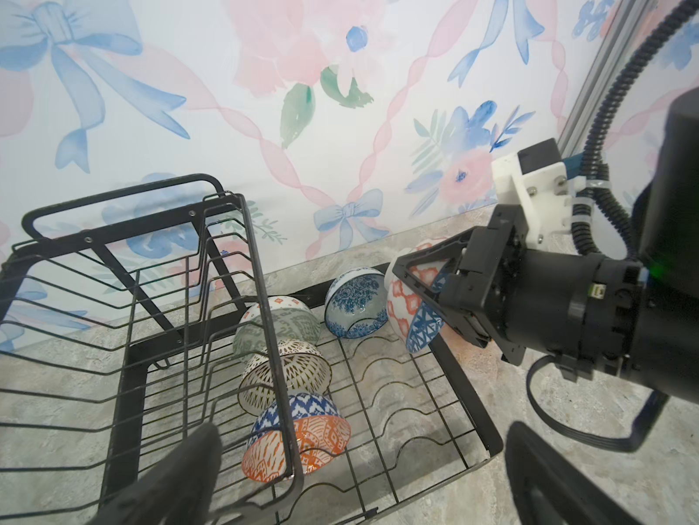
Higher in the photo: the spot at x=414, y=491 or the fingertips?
the fingertips
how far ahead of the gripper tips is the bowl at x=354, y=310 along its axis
34.4 cm
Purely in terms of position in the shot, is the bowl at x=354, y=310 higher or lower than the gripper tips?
higher
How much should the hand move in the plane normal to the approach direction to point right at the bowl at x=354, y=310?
1.1 cm to the left, 18.5 cm down
